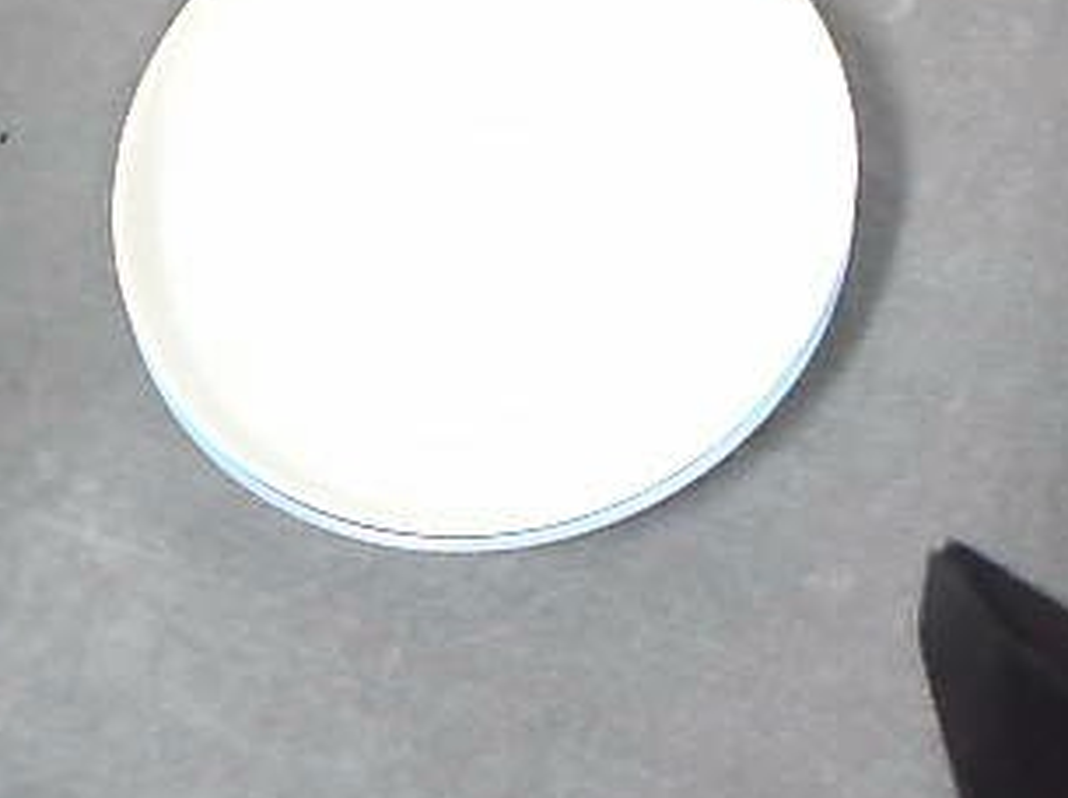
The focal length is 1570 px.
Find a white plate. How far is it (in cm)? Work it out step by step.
Location: (491, 166)
Edges: (113, 197), (852, 197)
Size in pixels = 852 - 113 = 739 px
Actual size ≈ 21.0 cm
Distance = focal length · actual size / size in pixels = 1570 · 21.0 / 739 = 44.6 cm
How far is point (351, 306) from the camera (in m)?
0.45
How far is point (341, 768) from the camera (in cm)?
38.7
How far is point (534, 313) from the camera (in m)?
0.44
